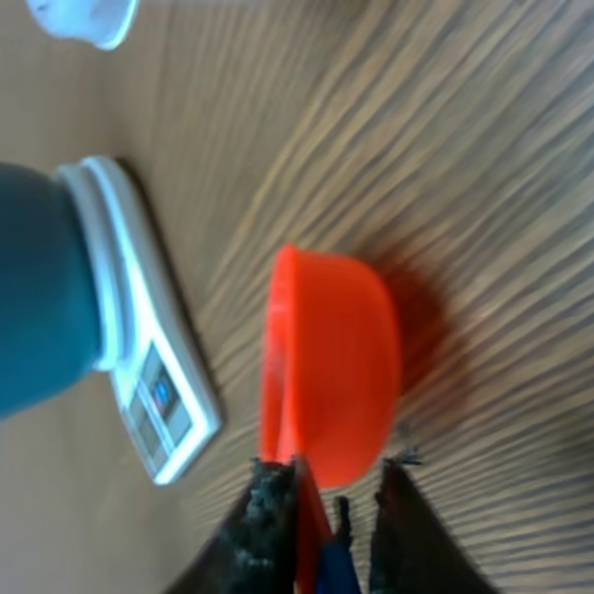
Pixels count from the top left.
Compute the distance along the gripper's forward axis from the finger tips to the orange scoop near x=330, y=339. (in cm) 4cm.
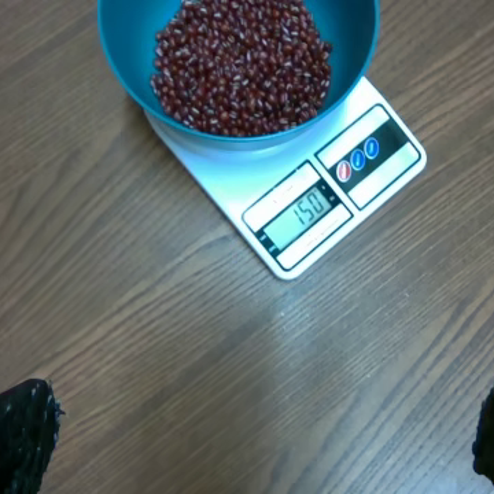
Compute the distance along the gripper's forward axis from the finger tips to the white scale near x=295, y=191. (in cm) 25cm.
